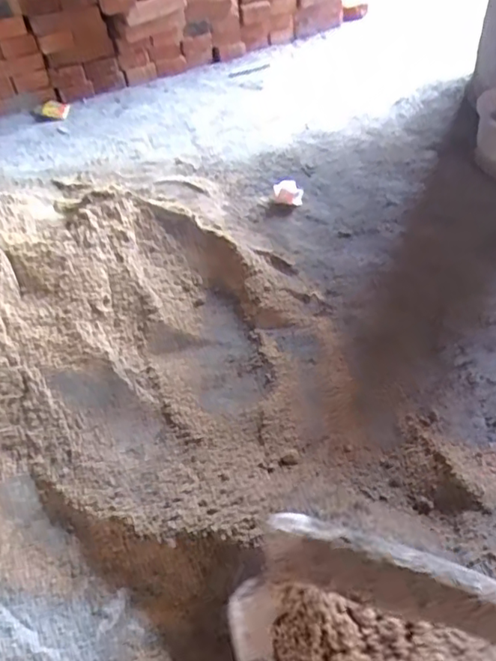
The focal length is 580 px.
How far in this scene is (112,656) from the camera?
0.809 m

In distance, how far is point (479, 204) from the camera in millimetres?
1583

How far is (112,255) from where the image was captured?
1.262 metres

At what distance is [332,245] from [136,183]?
23.30 inches

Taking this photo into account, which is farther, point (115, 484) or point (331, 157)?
point (331, 157)

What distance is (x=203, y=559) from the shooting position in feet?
2.831

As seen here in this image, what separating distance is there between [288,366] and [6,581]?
0.649 m

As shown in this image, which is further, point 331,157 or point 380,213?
point 331,157

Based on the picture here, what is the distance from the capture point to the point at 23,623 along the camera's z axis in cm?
82.4

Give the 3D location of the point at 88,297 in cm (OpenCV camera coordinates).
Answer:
(-31.3, -6.2, 116.7)

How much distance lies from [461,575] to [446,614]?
3.4 centimetres

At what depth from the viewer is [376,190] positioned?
1.657 meters

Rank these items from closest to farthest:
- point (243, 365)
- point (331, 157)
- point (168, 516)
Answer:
point (168, 516) → point (243, 365) → point (331, 157)

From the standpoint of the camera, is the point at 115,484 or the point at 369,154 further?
the point at 369,154

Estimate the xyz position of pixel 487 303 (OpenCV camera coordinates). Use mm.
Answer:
(555, -60, 1324)

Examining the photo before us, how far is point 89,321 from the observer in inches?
45.27

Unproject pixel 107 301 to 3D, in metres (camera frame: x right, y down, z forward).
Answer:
(-0.287, -0.057, 1.212)

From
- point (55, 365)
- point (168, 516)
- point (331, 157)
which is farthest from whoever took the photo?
point (331, 157)

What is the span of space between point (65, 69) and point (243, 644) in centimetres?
189.9

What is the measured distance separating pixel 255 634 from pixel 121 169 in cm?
148.6

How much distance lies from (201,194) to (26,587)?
3.513ft

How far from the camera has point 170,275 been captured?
1372mm

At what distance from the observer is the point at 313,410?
45.06 inches
